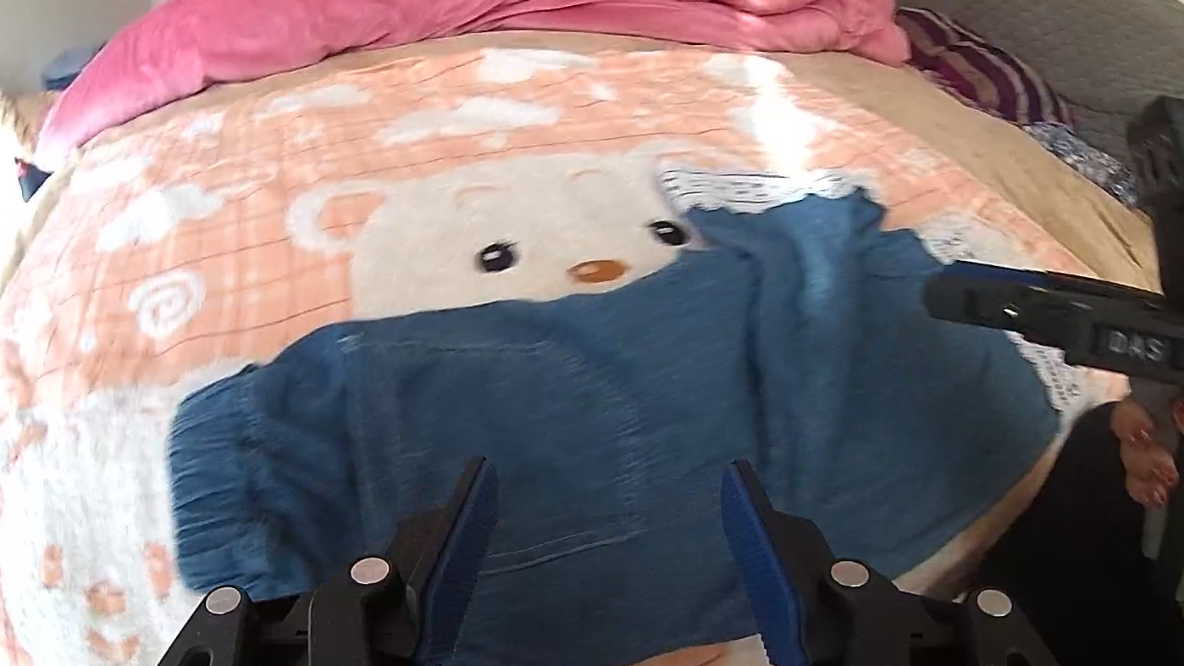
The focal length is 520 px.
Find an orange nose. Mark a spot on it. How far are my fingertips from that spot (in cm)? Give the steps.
Where the fingertips would meet: at (607, 478), depth ≈ 13.1 cm
Orange nose: at (588, 272), depth ≈ 31.1 cm
Forward = object depth − fingertip depth = 31.1 − 13.1 = 18.0 cm
Right of the fingertips ≈ -1.2 cm
Down from the fingertips ≈ -7.7 cm
Straight-line distance = √(forward² + right² + down²) = √(18.0² + (-1.2)² + (-7.7)²) = 19.6 cm
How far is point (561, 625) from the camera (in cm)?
15.0
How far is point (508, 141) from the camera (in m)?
0.42
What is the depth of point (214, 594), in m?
0.06
